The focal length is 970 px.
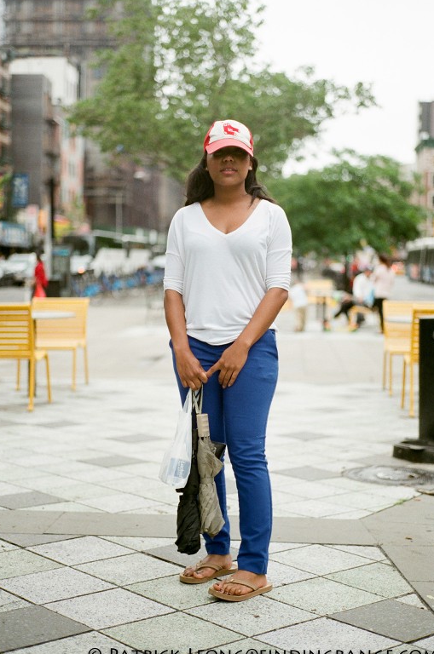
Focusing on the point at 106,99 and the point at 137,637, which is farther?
the point at 106,99

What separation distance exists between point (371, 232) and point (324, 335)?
86.1 feet

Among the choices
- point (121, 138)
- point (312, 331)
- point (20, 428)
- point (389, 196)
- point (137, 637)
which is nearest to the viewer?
point (137, 637)

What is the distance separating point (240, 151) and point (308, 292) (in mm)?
24692

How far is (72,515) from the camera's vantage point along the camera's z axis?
5269mm

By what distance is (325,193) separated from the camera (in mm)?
46161

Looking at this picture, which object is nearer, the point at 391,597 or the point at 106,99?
the point at 391,597

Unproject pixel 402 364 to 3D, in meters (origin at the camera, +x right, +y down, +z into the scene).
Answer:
(2.80, 0.56, 14.74)

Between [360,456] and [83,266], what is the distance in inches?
1505

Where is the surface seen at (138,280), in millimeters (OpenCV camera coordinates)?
(-3712, -2199, 46074)

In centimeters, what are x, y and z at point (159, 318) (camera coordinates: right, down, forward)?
(-147, -23, 2503)

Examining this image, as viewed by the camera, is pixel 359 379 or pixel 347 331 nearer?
pixel 359 379

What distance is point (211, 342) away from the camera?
155 inches

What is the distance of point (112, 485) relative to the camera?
6.13 metres

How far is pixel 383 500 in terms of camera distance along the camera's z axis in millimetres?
5816

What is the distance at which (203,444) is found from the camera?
3909mm

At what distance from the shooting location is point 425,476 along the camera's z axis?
21.5 feet

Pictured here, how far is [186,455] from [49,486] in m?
2.40

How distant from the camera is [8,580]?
162 inches

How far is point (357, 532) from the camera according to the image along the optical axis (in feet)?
16.4

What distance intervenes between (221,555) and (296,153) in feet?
104

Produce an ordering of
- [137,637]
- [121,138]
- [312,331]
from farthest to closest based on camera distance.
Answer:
1. [121,138]
2. [312,331]
3. [137,637]

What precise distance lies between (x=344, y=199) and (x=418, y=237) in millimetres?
3894
